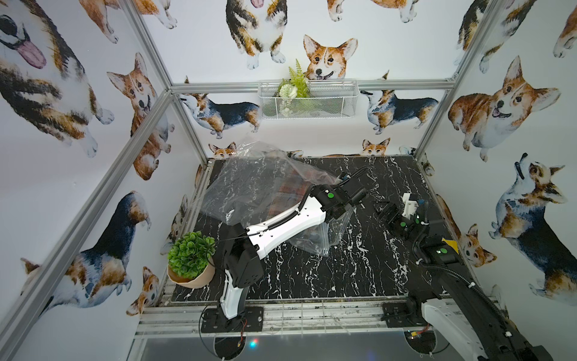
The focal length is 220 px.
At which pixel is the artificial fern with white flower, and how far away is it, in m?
(292, 93), 0.828 m
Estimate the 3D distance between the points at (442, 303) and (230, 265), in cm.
60.2
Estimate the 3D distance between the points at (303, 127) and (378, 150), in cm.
45.5
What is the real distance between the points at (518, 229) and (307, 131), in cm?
88.4
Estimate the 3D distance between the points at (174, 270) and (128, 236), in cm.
17.8
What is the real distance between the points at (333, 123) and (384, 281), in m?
0.73
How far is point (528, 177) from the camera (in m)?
0.68
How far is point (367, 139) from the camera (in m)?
1.21
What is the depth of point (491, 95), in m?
0.81
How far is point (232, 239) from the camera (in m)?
0.48
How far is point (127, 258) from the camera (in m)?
0.70
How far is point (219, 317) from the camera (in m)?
0.66
